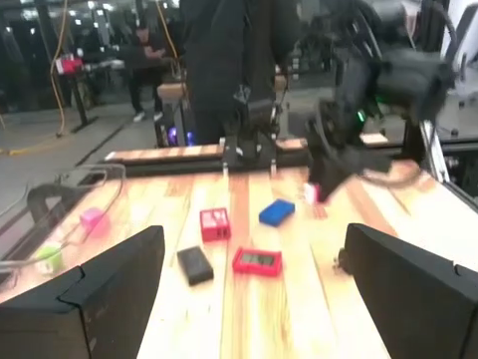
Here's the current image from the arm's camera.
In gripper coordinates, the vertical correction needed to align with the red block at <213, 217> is 18.0 cm down.
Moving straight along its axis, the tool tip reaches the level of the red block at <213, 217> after 38.2 cm.
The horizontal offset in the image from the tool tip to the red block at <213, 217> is 3.9 cm left.
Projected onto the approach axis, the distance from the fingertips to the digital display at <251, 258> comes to 29.0 cm.
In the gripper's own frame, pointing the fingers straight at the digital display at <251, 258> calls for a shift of 1.8 cm right and 19.8 cm down.
